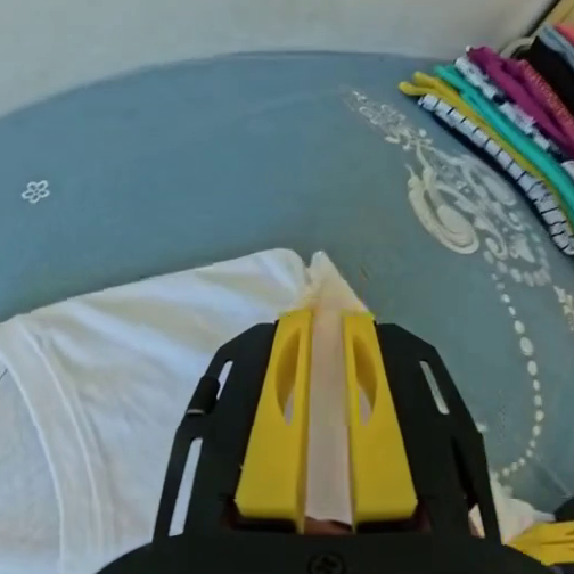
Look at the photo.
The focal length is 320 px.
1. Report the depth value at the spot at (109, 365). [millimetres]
147 millimetres
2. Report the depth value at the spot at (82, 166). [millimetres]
210 millimetres
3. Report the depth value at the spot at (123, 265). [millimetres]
181 millimetres
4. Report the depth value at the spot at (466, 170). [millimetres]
379 millimetres
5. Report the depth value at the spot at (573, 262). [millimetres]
362 millimetres
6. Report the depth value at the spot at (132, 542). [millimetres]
110 millimetres
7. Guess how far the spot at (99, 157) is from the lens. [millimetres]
218 millimetres
